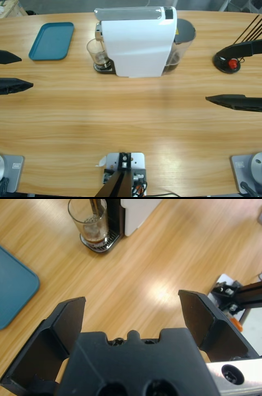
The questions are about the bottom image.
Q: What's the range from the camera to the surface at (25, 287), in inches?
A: 11.8
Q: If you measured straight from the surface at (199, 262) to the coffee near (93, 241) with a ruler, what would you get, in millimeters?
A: 294
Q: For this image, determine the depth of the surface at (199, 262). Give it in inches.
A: 13.8
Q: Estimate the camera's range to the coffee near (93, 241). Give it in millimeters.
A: 280
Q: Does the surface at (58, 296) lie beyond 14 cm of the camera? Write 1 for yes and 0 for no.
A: 1
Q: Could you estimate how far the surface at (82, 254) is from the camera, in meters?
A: 0.324
